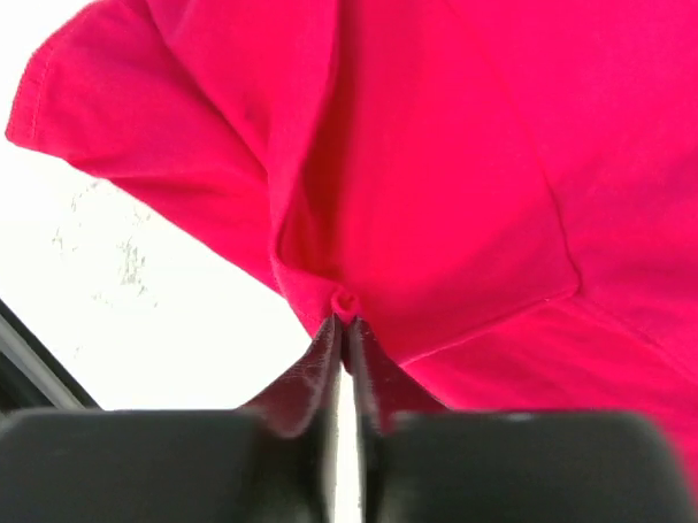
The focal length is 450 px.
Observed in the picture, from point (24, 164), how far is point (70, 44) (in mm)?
76

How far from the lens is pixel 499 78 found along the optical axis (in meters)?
0.163

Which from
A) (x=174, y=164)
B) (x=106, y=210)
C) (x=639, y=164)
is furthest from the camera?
(x=106, y=210)

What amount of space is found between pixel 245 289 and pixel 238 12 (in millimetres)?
116

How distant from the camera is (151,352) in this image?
232mm

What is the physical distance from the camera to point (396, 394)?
84 mm

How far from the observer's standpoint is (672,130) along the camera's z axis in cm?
15.4

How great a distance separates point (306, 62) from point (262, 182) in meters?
0.049

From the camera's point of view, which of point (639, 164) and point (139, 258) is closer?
point (639, 164)

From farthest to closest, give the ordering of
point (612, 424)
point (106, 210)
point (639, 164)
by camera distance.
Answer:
1. point (106, 210)
2. point (639, 164)
3. point (612, 424)

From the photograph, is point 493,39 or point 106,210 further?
point 106,210

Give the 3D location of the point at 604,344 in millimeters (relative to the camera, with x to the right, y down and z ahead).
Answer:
(100, 32, 174)

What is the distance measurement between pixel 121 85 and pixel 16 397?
0.639ft

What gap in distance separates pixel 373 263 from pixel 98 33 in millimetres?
151

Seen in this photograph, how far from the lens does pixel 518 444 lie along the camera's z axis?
3.2 cm

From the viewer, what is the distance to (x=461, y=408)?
189 mm

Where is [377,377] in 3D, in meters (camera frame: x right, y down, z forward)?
(0.006, 0.024, 0.094)

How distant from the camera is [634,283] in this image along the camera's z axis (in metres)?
0.165

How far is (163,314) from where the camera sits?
226 mm

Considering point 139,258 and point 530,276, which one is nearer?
point 530,276

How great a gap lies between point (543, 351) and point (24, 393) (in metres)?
0.281

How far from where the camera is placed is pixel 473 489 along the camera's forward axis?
0.098ft

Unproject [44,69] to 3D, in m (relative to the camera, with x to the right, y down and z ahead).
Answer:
(-0.128, -0.081, 0.189)
